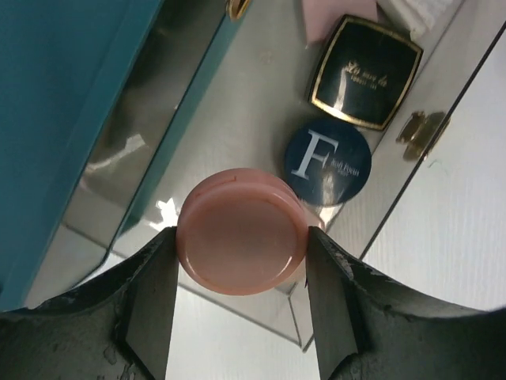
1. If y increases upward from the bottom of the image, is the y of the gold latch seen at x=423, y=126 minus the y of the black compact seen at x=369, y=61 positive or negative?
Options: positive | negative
negative
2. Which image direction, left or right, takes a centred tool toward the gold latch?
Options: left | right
right
